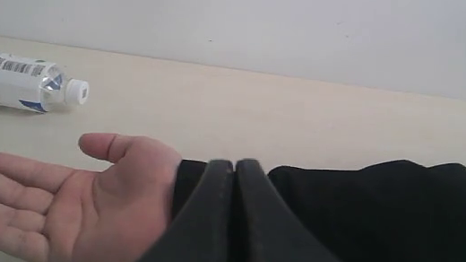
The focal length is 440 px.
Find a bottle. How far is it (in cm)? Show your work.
Location: (9, 81)
Endpoints: (11, 107), (20, 57)
Size in the image = sqrt((20 - 11)^2 + (107 - 57)^2) = 51 px
Physical size: about 6.1 cm
Depth = focal length * physical size / size in the image = 440 * 6.1 / 51 = 52.6 cm
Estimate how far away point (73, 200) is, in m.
0.26
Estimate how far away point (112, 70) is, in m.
0.67
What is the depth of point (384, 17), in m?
0.66
